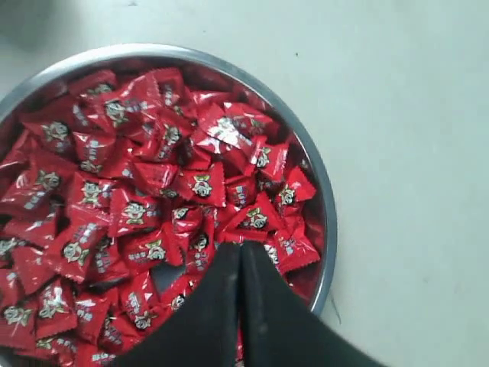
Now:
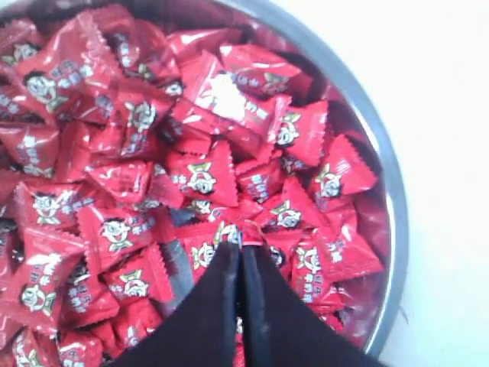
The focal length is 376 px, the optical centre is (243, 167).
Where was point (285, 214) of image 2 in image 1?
[256, 217]
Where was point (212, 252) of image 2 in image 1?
[203, 240]
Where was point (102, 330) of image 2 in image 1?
[110, 292]
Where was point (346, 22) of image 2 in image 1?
[304, 101]
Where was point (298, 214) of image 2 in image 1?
[265, 218]
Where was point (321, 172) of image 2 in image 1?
[282, 189]
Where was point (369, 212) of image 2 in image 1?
[312, 220]
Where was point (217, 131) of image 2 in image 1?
[218, 151]
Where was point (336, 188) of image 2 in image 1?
[291, 198]
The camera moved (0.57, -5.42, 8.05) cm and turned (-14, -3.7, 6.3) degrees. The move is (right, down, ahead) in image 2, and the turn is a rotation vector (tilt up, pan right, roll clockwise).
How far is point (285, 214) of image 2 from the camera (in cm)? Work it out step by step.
In image 1: (256, 217)
Lens distortion: small
Corrected for the turn = (256, 217) rotated by (14, 3.7, -6.3) degrees = (281, 122)
Parallax in y = 122 - 214 = -92 px
Pixels from centre = 122 - 167 = -45 px
Depth = (focal length · move down - pixels from centre · move ahead) / parallax = (376 · (-5.42) - (-45) · 8.05) / (-92) = (-2037.92 - (-362.25)) / (-92) = -1675.67 / (-92) = 18.2 cm
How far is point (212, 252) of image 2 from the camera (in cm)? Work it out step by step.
In image 1: (203, 240)
Lens distortion: small
Corrected for the turn = (203, 240) rotated by (14, 3.7, -6.3) degrees = (231, 150)
Parallax in y = 150 - 252 = -102 px
Pixels from centre = 150 - 167 = -17 px
Depth = (focal length · move down - pixels from centre · move ahead) / parallax = (376 · (-5.42) - (-17) · 8.05) / (-102) = (-2037.92 - (-136.85)) / (-102) = -1901.07 / (-102) = 18.6 cm
